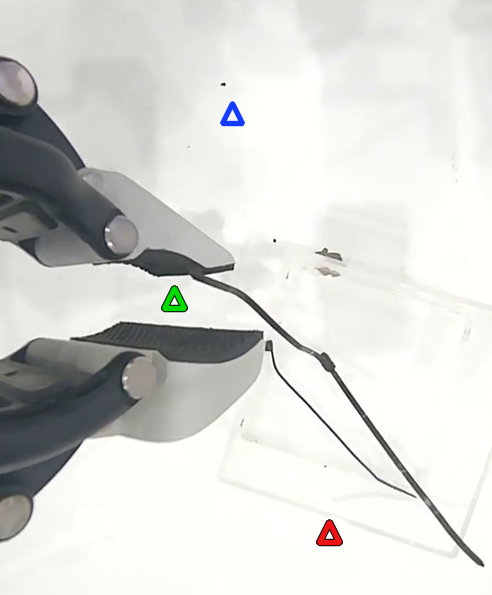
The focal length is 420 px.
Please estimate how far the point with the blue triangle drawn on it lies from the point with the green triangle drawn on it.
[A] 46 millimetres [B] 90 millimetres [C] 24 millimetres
B
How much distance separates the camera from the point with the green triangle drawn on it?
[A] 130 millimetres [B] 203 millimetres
B
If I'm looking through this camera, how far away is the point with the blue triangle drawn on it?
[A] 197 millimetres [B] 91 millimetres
A
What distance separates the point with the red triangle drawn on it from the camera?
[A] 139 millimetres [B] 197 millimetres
B
